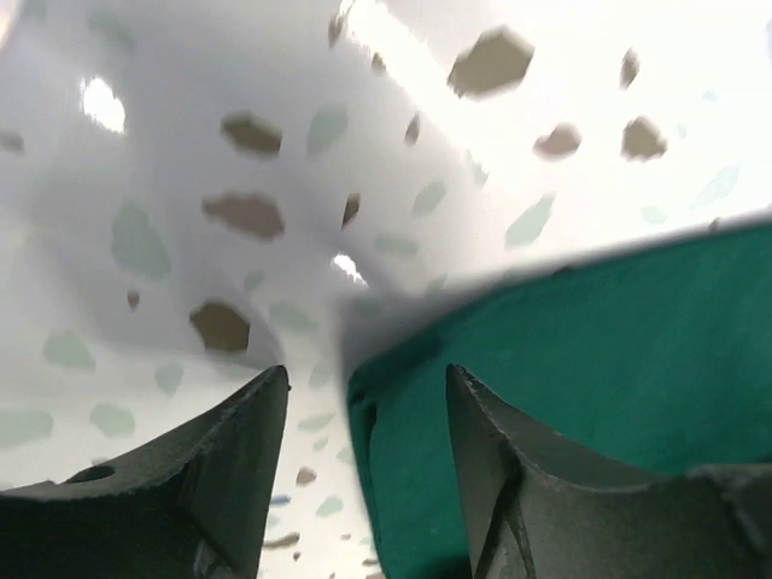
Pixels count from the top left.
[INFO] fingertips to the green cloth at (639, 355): 4.8 inches
